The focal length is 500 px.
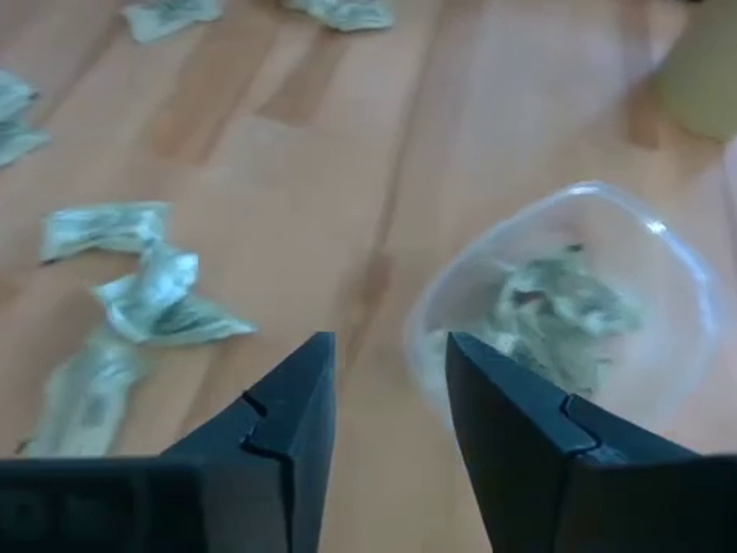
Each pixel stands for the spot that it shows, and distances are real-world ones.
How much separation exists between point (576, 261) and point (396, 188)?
0.103 m

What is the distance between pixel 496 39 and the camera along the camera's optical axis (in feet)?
1.192

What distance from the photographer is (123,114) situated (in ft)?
0.882

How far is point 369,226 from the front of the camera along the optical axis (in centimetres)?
26.5

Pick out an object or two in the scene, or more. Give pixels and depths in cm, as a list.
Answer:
- bin (564,307): 24.1 cm

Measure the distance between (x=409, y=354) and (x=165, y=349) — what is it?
0.109 m

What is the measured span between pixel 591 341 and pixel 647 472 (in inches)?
7.89

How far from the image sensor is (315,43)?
1.066 ft

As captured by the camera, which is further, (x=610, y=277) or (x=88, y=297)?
(x=610, y=277)

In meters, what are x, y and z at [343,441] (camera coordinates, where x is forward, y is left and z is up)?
(0.211, 0.011, -0.069)

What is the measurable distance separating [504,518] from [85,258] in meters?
0.216

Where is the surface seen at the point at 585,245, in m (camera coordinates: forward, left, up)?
(0.277, -0.119, 0.017)

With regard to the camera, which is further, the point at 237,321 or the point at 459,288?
the point at 459,288

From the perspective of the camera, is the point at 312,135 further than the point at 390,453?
Yes

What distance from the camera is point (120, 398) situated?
194mm

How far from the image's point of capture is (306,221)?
25.9 centimetres

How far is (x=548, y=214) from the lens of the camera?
0.250 meters

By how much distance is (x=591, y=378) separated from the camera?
230 mm
